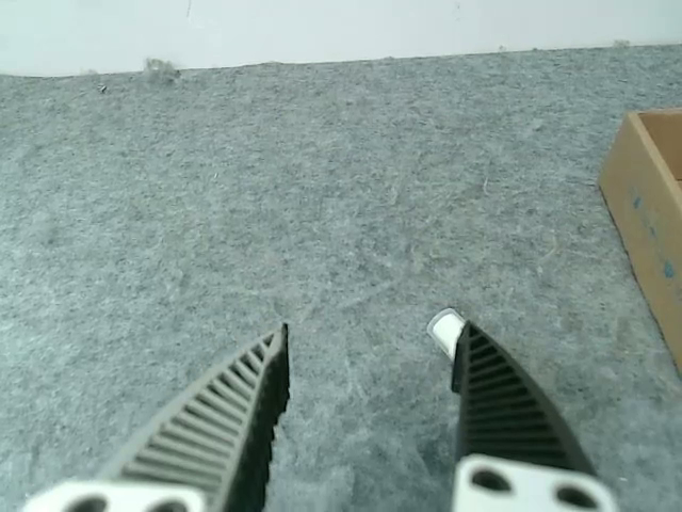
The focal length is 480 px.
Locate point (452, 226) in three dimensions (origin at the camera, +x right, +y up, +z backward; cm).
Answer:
(5.9, 1.7, -25.2)

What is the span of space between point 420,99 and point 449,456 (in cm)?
22.7

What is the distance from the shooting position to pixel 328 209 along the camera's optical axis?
0.27 m

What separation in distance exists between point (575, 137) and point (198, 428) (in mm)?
276

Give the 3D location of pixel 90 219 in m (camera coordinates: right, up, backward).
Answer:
(-0.143, 0.023, -0.277)

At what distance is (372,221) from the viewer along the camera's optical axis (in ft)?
0.84

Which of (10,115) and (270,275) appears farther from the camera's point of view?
(10,115)

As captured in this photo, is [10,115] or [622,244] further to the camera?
[10,115]

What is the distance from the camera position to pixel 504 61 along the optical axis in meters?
0.34

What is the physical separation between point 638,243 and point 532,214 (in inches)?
1.97

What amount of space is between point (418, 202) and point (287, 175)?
0.259 feet

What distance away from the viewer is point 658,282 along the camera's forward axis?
211mm

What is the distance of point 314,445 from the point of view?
19.4 cm

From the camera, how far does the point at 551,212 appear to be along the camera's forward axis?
25.2 cm

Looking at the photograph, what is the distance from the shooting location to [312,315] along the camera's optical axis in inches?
8.96

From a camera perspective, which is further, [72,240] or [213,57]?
[213,57]

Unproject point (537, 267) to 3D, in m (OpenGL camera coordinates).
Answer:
(0.096, -0.004, -0.234)

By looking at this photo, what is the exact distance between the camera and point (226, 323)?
9.00 inches

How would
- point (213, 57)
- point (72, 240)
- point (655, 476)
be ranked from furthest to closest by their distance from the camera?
1. point (213, 57)
2. point (72, 240)
3. point (655, 476)

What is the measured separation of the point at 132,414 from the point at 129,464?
0.455 ft

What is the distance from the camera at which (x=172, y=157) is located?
303 mm

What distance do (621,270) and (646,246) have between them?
0.053 feet

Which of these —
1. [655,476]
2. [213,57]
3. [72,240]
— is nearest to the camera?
[655,476]
